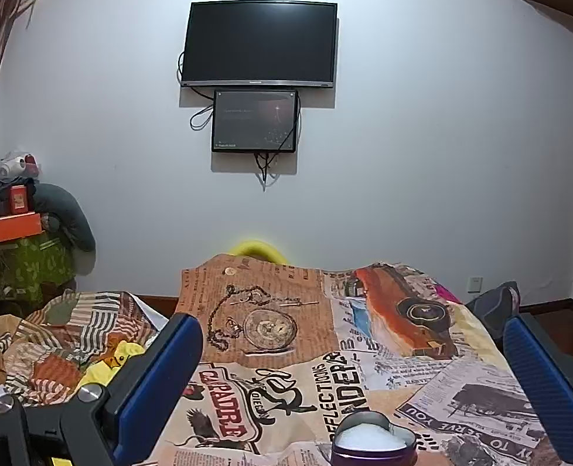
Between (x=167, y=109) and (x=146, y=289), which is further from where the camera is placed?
(x=146, y=289)

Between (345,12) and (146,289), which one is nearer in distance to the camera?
(345,12)

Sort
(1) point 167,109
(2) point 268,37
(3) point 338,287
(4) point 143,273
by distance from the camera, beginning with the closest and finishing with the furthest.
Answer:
(3) point 338,287 < (2) point 268,37 < (1) point 167,109 < (4) point 143,273

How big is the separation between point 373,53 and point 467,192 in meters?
0.879

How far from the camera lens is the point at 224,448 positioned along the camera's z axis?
0.394 meters

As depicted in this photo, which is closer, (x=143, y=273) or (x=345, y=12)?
(x=345, y=12)

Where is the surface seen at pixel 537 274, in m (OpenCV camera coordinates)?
(1.531, 0.278, 1.828)

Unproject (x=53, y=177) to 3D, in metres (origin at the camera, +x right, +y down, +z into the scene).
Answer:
(-1.319, -0.276, 1.685)

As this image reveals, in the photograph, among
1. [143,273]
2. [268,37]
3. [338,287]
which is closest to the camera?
[338,287]

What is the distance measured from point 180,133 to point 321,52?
776 mm

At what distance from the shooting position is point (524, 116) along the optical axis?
1.627m

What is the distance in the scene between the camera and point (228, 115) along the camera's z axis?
1.577 m

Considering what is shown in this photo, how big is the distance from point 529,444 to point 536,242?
189.9 cm

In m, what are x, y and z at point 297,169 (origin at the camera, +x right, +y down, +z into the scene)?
(0.051, -0.302, 1.698)

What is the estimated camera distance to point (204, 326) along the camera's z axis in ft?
2.734

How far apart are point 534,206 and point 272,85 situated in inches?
63.44

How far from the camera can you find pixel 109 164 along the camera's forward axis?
168.3 centimetres

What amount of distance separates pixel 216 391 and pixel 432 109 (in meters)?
1.642

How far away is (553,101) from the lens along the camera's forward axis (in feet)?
5.251

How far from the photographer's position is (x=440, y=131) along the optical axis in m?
1.655

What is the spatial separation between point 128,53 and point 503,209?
7.240ft

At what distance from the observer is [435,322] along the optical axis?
2.924ft

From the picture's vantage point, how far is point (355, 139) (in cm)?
167.0
